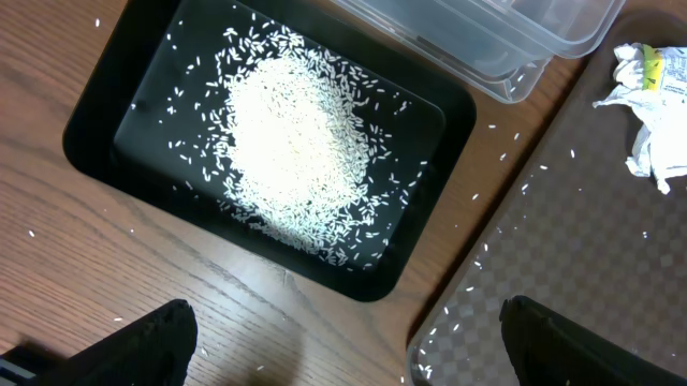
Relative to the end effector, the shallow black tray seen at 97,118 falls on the left.
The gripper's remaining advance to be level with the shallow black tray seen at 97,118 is 19.1 cm.
